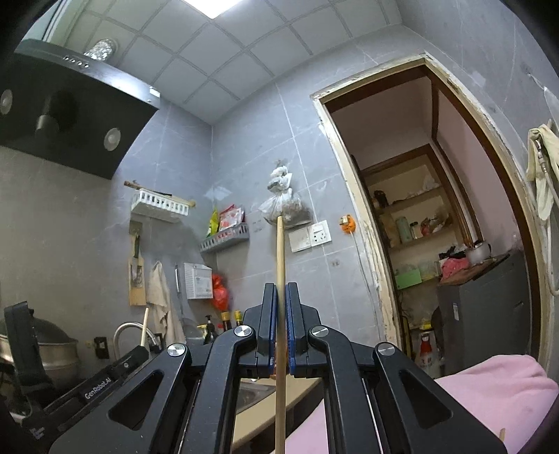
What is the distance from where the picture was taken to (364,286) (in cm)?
69.3

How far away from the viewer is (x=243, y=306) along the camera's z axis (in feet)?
3.153

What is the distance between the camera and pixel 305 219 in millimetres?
843

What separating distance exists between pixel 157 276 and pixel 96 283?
0.270m

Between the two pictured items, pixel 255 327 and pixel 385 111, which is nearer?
pixel 255 327

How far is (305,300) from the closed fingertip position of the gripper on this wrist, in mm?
714

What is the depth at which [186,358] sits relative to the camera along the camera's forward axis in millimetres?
61

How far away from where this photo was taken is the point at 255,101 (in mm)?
1214

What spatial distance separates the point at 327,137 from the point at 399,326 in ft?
2.760

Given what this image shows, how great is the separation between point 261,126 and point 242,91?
1.264 feet

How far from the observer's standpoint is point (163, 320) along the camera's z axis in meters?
0.699

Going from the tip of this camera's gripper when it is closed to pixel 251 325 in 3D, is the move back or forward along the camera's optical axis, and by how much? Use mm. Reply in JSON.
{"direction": "back", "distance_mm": 42}

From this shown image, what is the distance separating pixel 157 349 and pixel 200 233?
2.062 ft

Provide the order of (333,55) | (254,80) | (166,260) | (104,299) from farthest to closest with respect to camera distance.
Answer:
1. (254,80)
2. (333,55)
3. (166,260)
4. (104,299)

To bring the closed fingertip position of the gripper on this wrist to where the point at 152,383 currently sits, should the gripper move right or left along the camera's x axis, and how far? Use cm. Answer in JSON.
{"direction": "left", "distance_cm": 4.3}

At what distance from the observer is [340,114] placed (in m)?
1.481

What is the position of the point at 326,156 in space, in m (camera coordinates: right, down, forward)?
(0.212, -0.331, 0.869)

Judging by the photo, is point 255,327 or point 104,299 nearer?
point 255,327

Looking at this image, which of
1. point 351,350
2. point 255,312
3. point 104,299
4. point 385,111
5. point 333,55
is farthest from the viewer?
point 385,111

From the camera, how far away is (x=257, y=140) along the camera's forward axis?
1.115m

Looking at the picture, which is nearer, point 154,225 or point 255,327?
point 255,327

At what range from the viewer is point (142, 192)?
714 mm

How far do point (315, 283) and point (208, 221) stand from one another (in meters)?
0.688

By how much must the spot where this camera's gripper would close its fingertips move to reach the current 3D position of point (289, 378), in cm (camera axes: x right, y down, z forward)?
(4.1, 45.1, 47.0)

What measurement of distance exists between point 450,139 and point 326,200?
1.342 meters

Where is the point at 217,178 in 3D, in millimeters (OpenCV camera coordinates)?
(-364, -329, 1247)

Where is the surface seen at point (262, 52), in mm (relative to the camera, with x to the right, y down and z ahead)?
(-88, -1077, 946)
